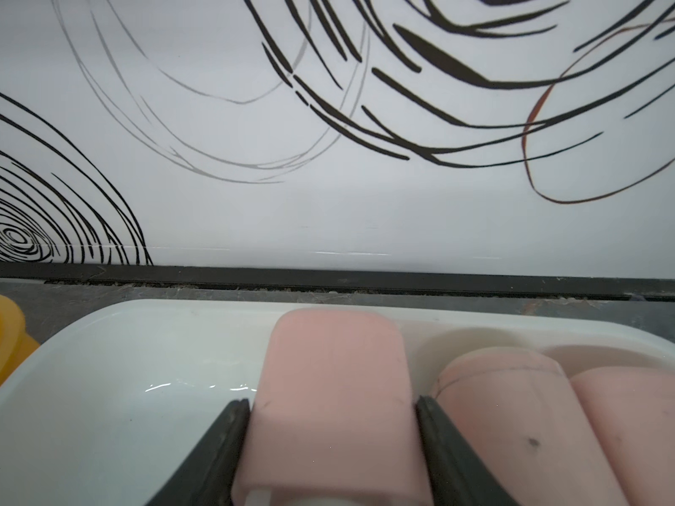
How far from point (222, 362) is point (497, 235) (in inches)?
9.89

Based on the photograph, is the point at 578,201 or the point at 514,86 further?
the point at 578,201

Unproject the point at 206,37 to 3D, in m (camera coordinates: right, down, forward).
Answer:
(-0.086, -0.131, 0.181)

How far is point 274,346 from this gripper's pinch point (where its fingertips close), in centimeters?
2.8

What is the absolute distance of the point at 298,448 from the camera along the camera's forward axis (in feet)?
0.243

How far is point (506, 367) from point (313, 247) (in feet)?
0.647

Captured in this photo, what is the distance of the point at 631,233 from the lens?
25.6 cm

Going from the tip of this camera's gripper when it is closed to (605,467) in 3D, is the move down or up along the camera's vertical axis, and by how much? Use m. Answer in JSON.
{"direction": "down", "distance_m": 0.020}

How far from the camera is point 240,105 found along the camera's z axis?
0.207 metres

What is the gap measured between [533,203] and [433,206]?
82 millimetres

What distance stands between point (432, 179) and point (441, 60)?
3.11 inches

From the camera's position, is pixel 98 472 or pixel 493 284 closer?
pixel 98 472

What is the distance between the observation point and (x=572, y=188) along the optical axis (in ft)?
0.766

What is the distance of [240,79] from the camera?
0.643 feet

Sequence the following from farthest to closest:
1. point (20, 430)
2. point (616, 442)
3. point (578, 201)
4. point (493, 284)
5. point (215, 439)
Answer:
point (493, 284), point (578, 201), point (20, 430), point (616, 442), point (215, 439)

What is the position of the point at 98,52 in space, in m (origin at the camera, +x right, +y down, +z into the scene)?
(-0.165, -0.129, 0.189)

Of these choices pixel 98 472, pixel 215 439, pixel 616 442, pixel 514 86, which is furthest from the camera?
pixel 514 86

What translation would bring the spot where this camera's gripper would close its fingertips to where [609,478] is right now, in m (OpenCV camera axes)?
(0.095, 0.021, 0.004)

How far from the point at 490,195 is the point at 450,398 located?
0.577ft

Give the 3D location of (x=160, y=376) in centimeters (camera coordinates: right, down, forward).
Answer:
(-12.3, 8.0, 19.2)

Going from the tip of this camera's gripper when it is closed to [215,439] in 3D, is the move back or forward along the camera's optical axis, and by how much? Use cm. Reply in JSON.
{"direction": "back", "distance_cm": 2.2}

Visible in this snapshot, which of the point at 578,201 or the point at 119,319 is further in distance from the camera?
the point at 578,201

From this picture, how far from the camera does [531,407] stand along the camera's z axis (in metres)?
0.109

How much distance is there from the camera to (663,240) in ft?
0.851

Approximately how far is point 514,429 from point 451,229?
0.596 ft

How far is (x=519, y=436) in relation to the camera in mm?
103

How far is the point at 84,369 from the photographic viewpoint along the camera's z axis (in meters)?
0.161
